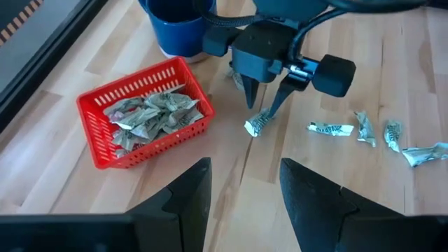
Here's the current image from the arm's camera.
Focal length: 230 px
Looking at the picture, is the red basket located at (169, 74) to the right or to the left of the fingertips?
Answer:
left
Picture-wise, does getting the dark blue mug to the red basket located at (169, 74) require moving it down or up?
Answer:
down
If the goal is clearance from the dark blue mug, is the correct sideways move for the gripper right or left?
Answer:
right
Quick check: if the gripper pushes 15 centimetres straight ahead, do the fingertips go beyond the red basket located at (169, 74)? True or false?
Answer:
false
